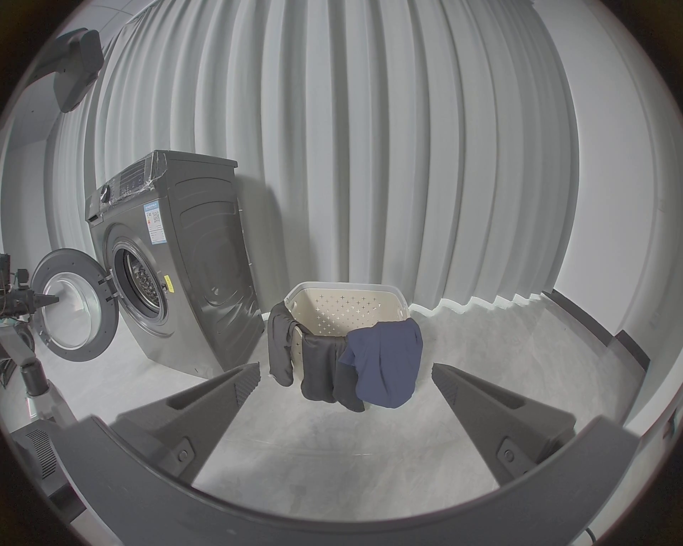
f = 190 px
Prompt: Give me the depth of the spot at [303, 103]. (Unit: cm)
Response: 68.4

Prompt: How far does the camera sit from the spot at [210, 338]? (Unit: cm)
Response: 51.9

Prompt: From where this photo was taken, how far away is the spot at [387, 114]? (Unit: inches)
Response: 27.3

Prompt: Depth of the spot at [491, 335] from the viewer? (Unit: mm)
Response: 817

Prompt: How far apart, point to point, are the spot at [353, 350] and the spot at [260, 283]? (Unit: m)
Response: 0.740

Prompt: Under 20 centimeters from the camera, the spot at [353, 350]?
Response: no

